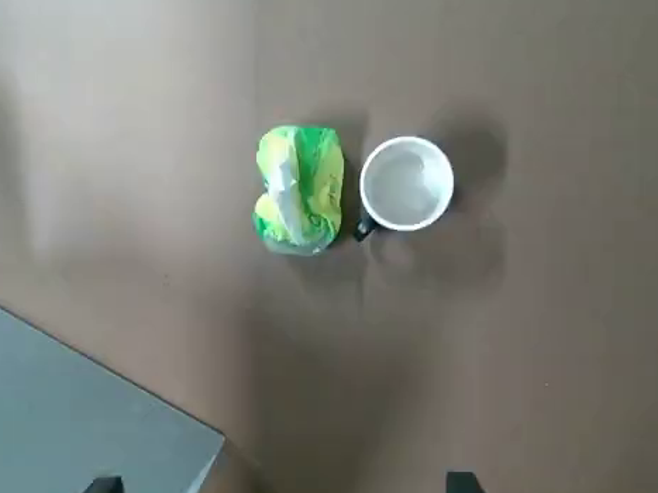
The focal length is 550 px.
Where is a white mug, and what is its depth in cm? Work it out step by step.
Position in the image: (407, 173)
Opposite edges: (402, 229), (410, 135)
Size in the image = sqrt((410 - 402)**2 + (229 - 135)**2) = 94 px
Physical size ~ 10.5 cm
Distance = focal length * physical size / size in the image = 550 * 10.5 / 94 = 61.4 cm
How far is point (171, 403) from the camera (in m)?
0.70
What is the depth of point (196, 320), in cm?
68.3
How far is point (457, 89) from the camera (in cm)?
62.3
